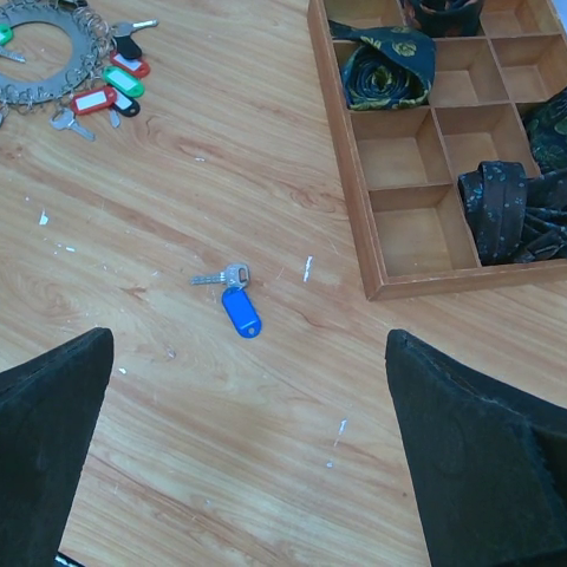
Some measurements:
If the green tag at [117, 77] were spun around to face directly toward the blue tag at [240, 310], which side of the picture would it be facing, right or left? Format: JSON
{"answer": "right"}
Printing this photo line by line beginning at the top, would the green tag at [117, 77] start printing earlier than the blue tag at [240, 310]? Format: JSON
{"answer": "yes"}
Suppose the blue tag at [240, 310] gets carried past the green tag at [117, 77] to its far side. Would it go right or left across the image? Format: JSON
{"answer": "left"}
Pushing it away from the image centre, which direction does the tray at [403, 158] go: right or left? Format: JSON
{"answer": "right"}
